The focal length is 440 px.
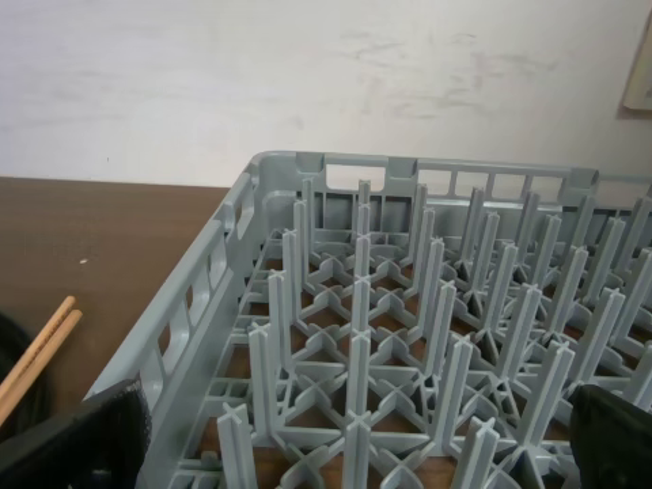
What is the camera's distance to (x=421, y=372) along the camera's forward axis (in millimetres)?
308

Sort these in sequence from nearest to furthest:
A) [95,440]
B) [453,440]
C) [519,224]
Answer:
1. [95,440]
2. [453,440]
3. [519,224]

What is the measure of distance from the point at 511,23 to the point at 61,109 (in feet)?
1.945

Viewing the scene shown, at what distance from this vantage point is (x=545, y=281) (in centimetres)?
40.5

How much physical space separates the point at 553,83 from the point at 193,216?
0.493 m

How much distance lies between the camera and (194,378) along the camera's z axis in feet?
0.892

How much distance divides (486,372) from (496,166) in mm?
230

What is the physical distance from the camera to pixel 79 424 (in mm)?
76

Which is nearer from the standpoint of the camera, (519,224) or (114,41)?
(519,224)

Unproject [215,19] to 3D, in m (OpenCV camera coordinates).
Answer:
(-0.134, -0.275, 0.546)

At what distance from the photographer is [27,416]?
298 mm

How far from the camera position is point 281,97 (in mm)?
584

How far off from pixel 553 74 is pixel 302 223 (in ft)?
1.306

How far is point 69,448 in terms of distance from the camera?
0.073m

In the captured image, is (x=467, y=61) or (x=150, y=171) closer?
(x=467, y=61)

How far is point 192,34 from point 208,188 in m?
0.199

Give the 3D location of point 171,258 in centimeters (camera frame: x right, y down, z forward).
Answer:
(-16.0, 1.5, 47.3)

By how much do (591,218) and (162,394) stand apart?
436 millimetres

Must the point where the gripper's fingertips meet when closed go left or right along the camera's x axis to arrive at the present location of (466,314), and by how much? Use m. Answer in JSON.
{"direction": "right", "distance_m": 0.116}

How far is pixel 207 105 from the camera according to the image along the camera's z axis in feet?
1.952

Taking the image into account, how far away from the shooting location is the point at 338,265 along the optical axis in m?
0.419

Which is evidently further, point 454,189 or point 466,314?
point 454,189

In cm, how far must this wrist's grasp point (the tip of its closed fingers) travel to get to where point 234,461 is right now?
12.8

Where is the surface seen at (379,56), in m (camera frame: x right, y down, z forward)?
(0.069, -0.238, 0.552)

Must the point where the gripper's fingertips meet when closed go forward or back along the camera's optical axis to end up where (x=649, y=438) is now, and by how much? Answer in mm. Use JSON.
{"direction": "back", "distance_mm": 28}

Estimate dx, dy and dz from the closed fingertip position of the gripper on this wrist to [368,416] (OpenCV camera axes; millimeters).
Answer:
(21, 73, 181)

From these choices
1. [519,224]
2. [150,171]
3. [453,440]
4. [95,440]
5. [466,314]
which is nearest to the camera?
[95,440]
